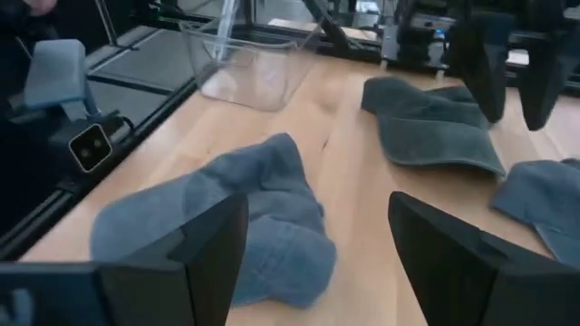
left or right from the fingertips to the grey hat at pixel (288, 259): left
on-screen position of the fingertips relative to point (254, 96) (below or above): below
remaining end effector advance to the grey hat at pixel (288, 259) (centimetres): 8
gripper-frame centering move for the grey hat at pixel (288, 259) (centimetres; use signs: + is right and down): -1, 9
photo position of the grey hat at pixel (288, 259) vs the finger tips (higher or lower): lower
